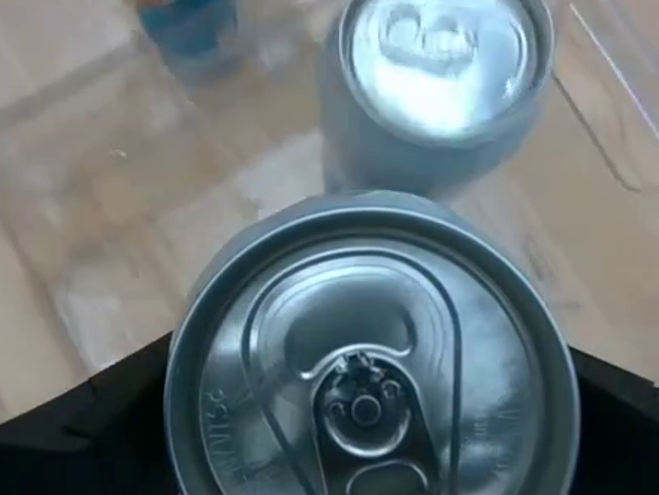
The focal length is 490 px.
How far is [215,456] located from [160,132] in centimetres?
21.4

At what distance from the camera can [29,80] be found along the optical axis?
253mm

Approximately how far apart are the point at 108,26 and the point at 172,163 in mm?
86

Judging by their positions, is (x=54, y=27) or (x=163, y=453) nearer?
(x=163, y=453)

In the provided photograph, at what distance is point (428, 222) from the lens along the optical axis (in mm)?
75

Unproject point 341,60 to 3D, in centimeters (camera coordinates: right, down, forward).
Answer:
(0.3, -4.9, 12.8)

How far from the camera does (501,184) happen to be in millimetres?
247

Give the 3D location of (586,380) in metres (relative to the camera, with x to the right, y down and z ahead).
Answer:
(0.041, 0.021, 0.079)

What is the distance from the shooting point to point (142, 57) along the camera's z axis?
254mm

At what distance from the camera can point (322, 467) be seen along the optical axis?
0.231 feet

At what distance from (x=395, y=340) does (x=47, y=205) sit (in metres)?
0.235

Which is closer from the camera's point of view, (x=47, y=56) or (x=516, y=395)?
(x=516, y=395)

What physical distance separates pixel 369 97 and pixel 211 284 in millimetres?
76

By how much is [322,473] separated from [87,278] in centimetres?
21.0

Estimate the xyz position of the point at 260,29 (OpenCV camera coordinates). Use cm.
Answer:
(-3.7, -11.6, 25.6)

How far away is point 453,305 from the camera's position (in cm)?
7.5

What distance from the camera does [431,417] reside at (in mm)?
73

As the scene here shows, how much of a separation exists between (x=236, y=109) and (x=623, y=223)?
0.204 meters

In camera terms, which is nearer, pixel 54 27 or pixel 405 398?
pixel 405 398

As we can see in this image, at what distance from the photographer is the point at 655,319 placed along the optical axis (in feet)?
0.788

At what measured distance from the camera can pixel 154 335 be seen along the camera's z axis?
238 millimetres
